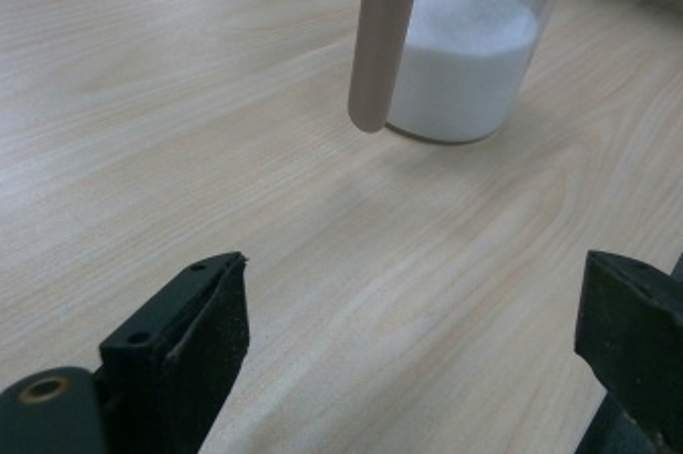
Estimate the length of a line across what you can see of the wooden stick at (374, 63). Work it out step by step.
Physical span ≈ 1.6 cm
Endpoints: (354, 59), (397, 68)
Apparent span = √((397 - 354)² + (68 - 59)²) = 44 px
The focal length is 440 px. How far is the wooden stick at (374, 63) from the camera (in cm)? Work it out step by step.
Distance from the camera = focal length · physical span / apparent span = 440 · 1.6 / 44 = 16.0 cm
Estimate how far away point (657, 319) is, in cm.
7.2
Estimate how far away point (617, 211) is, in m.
0.200
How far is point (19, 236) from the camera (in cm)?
14.9
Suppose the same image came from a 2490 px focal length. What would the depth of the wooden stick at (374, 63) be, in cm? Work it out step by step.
Distance from the camera = focal length · physical span / apparent span = 2490 · 1.6 / 44 = 90.5 cm
